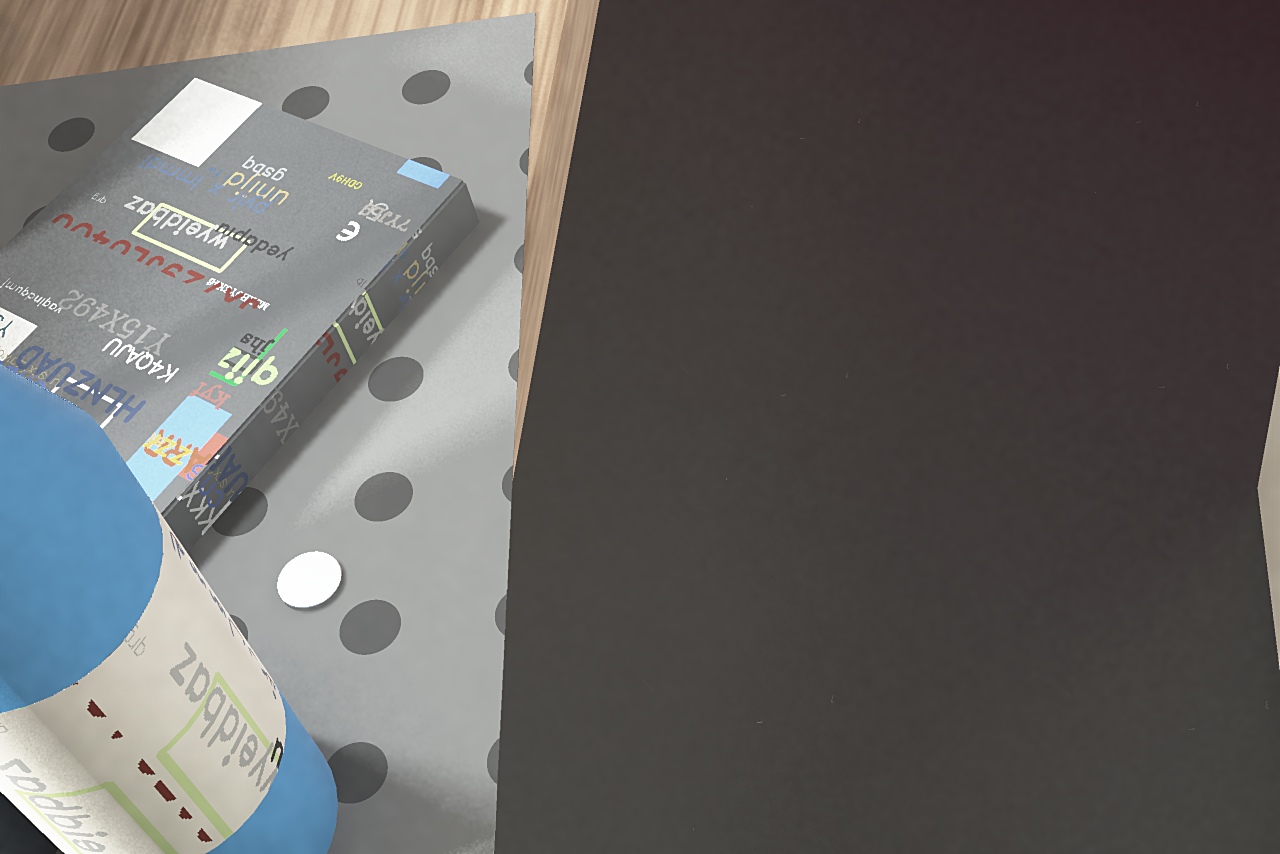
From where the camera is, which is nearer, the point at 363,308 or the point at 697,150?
the point at 363,308

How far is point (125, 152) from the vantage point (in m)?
0.578

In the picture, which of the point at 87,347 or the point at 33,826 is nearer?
the point at 33,826

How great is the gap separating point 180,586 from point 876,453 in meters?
1.274

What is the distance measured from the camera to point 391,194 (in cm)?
54.4

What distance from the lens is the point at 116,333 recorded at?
0.528 m

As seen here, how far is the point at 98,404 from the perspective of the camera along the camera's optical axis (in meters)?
0.512

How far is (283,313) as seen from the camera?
0.521 meters

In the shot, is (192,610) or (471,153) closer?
(192,610)

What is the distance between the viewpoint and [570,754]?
146.4 centimetres

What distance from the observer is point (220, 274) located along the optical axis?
0.536m

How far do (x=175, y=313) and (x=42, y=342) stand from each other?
4.1 centimetres

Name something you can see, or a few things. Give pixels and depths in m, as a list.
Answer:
- coin (310, 581): 0.481 m

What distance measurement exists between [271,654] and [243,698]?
87 millimetres

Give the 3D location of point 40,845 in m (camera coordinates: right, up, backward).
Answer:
(-0.149, -0.104, -0.439)

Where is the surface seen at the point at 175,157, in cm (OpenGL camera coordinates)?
(-15.0, 8.7, -57.2)

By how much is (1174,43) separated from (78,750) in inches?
66.99

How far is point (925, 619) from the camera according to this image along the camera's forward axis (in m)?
1.484
